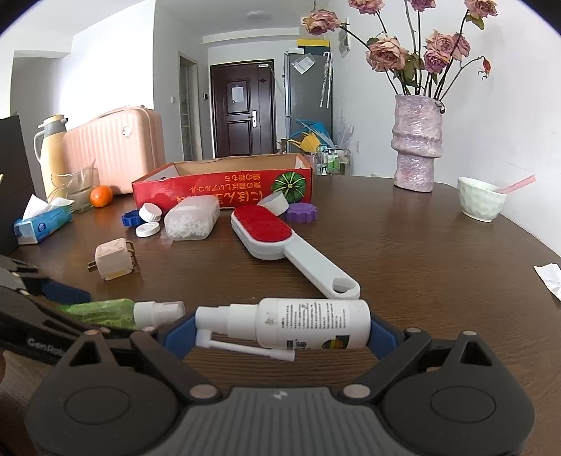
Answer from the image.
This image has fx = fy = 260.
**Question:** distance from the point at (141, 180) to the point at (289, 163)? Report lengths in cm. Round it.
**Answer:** Around 35 centimeters.

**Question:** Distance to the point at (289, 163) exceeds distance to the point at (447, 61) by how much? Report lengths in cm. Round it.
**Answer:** Around 28 centimeters.

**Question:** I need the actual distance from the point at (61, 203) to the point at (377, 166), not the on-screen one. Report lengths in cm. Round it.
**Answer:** Around 154 centimeters.

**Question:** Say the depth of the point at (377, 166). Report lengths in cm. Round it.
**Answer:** Around 144 centimeters.

